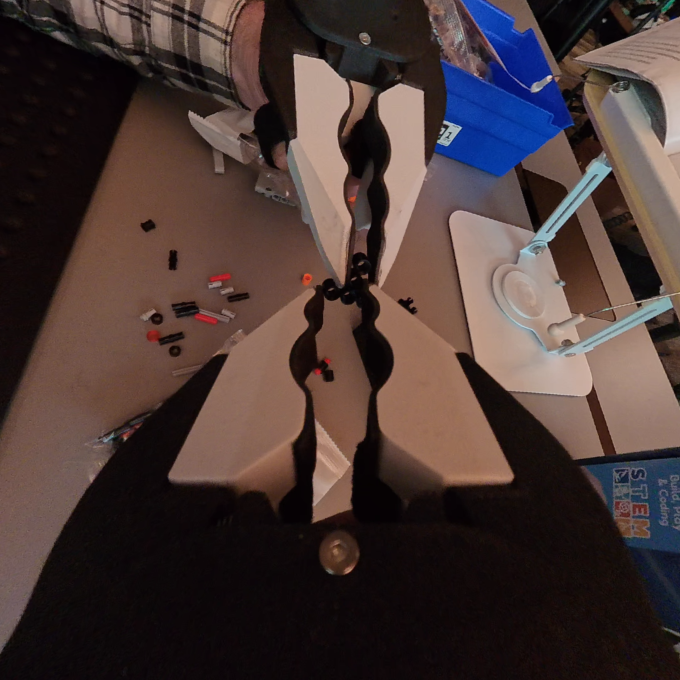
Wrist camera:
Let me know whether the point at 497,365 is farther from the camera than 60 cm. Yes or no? No.
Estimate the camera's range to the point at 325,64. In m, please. 0.143
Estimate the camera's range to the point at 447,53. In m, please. 0.349
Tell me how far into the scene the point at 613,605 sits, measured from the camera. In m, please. 0.050
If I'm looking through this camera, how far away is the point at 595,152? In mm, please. 1866
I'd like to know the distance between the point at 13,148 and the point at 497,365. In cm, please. 43.1
